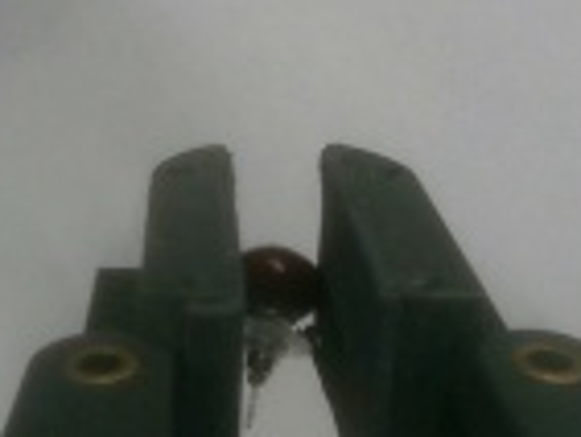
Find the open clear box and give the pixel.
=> Not in frame
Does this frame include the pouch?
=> Nope
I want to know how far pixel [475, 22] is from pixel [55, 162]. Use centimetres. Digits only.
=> 10.0
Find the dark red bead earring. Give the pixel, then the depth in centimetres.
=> [278, 278], 9.5 cm
